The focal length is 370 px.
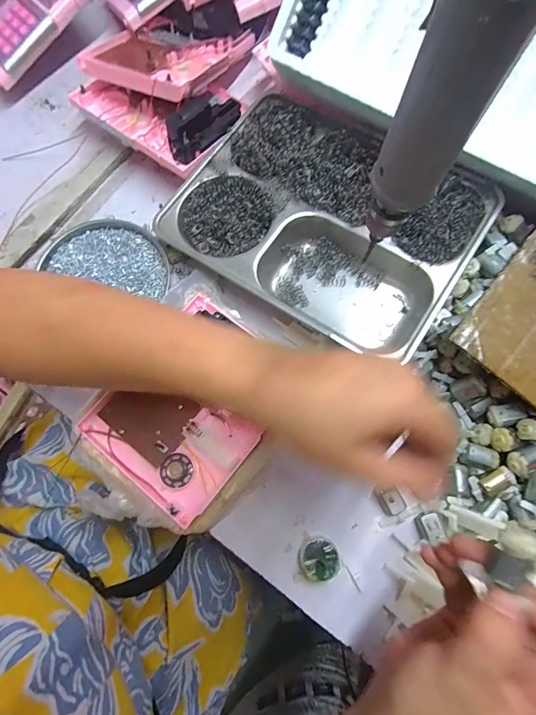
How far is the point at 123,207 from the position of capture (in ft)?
1.397

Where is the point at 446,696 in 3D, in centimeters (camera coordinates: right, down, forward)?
(8.4, 15.9, 17.3)

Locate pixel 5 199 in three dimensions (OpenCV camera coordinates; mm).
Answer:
(-296, -178, 418)

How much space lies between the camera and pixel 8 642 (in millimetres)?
196

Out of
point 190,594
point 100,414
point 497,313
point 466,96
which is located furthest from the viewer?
point 190,594

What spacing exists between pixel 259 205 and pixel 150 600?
404mm

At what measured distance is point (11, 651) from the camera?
19.4 cm

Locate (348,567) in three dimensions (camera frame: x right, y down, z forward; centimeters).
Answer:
(7.1, 18.4, 32.5)

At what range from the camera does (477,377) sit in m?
0.322

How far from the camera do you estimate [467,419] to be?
1.112 ft

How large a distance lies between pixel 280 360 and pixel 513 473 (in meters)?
0.235

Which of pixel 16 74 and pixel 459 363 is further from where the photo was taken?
pixel 16 74

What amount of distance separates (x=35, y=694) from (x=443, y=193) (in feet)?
1.525

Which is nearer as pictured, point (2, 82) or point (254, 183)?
point (254, 183)

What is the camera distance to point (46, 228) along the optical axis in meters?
0.410

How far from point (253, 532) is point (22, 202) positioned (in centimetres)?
43.1

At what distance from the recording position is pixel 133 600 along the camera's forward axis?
349 mm

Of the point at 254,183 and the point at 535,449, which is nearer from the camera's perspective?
the point at 535,449

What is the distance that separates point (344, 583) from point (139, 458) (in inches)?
8.26

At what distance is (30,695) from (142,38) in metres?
0.605

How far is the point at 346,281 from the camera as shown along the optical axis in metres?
0.380

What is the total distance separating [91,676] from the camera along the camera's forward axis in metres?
0.212

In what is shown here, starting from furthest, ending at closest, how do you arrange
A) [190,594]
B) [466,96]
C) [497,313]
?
1. [190,594]
2. [497,313]
3. [466,96]
